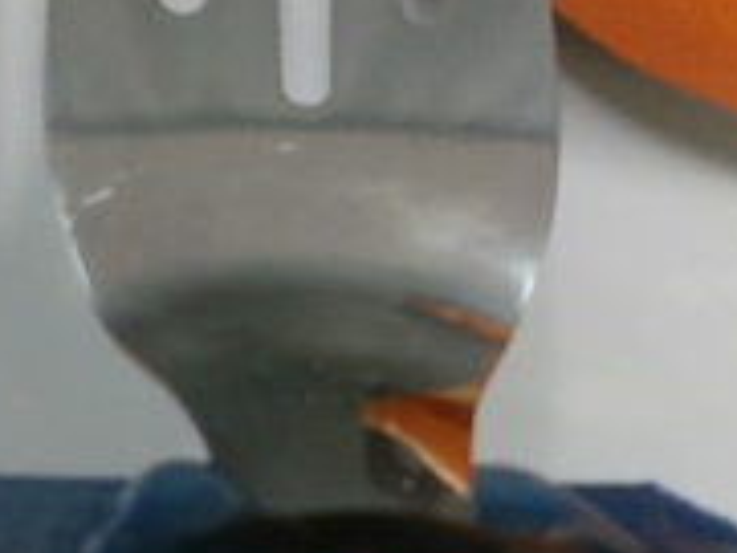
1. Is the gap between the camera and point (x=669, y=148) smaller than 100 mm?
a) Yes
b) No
b)
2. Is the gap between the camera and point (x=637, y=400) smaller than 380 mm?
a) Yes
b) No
a)
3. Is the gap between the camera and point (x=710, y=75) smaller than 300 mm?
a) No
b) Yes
b)
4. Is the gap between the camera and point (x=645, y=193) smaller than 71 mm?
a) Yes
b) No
b)
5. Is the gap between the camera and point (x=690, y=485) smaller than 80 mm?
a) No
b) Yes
a)
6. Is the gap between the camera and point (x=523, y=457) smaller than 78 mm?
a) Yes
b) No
b)
